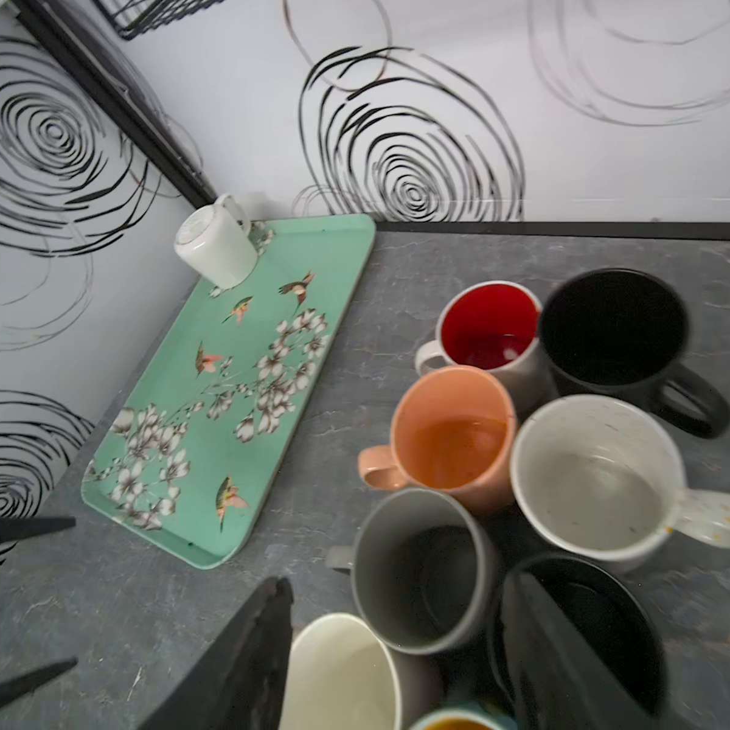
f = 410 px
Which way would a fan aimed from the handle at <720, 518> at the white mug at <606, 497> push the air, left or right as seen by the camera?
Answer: left
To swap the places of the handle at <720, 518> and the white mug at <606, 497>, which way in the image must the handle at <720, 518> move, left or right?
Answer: left
